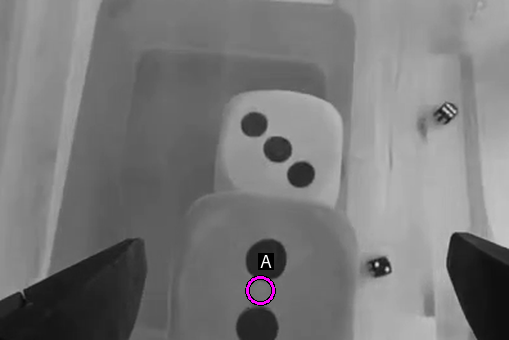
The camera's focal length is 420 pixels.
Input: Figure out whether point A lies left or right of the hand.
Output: left
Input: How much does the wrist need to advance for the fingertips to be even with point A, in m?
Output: 0.050
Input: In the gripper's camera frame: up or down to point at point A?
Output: down
